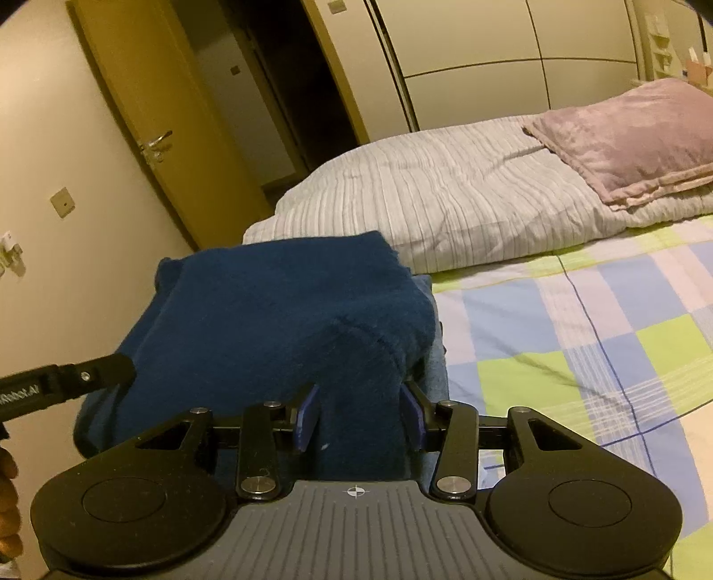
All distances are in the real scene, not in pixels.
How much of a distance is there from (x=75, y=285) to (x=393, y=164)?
1125 mm

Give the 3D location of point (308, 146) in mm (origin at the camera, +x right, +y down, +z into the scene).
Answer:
(-474, -1547, 2858)

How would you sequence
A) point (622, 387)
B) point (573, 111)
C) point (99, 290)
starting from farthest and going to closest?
point (99, 290), point (573, 111), point (622, 387)

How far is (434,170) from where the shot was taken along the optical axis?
733 mm

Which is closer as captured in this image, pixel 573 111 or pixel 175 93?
pixel 573 111

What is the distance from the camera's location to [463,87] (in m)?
1.542

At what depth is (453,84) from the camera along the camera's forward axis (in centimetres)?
153.4

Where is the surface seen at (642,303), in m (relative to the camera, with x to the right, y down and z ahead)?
(0.508, -0.013, 0.439)

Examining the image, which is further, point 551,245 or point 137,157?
point 137,157

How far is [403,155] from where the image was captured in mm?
821

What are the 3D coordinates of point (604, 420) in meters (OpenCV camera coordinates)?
(0.333, 0.149, 0.346)

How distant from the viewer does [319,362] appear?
0.595 ft

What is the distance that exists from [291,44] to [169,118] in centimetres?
172.3

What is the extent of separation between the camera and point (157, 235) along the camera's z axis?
4.224 feet

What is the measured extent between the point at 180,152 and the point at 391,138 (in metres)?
1.033

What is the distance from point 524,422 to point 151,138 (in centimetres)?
164.1

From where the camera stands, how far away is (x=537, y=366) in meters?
0.445

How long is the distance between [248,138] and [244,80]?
0.563m

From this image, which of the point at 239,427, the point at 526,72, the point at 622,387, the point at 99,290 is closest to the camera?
the point at 239,427

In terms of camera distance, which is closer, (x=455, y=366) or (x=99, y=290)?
(x=455, y=366)

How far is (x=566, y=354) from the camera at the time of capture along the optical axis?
440 mm

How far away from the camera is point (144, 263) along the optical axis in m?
1.207

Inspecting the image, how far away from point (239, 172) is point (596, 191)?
6.088ft
